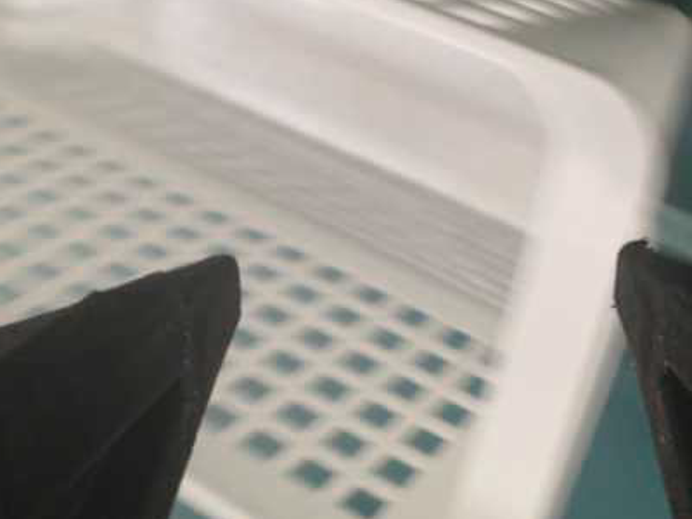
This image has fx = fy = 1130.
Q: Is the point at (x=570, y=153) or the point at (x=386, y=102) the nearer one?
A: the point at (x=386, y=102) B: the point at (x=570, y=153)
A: B
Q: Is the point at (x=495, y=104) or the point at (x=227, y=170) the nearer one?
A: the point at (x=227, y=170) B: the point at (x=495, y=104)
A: B
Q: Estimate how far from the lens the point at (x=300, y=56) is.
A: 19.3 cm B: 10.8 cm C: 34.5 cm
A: C
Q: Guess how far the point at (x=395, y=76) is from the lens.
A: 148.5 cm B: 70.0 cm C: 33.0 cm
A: C
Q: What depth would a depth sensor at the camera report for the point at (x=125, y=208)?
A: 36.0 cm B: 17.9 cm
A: A
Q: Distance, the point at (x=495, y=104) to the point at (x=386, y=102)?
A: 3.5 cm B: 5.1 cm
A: A
